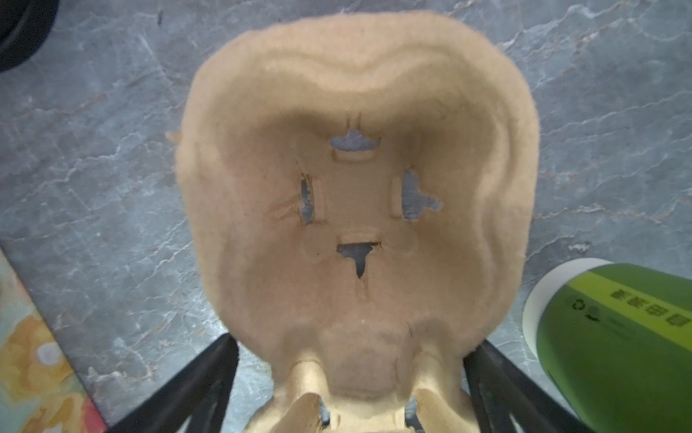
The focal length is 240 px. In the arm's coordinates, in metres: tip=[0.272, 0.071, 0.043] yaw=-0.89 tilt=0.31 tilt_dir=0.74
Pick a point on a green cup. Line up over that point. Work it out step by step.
Green cup: pixel (609, 314)
Where the gripper would land: (348, 300)
Offset right in the picture ≈ 0.097 m
Offset up in the picture ≈ 0.014 m (measured parallel to the ground, though from here the point appears below the landing spot)
Picture right, in the arm's axes = (cos(yaw), sin(yaw)) = (cos(-0.89), sin(-0.89)) = (0.629, -0.777)
Picture up, in the arm's axes = (-sin(yaw), cos(yaw)) = (0.777, 0.629)
Move = offset right · picture right + offset up · picture up = 0.097 · (0.629, -0.777) + 0.014 · (0.777, 0.629) = (0.072, -0.067) m
Goal = tip + move = (0.272, 0.071) + (0.072, -0.067) = (0.344, 0.004) m
Distance to move = √(0.072² + (-0.067)²) = 0.098 m
Already lined up (within 0.02 m)? 0.098 ≥ 0.02, so no
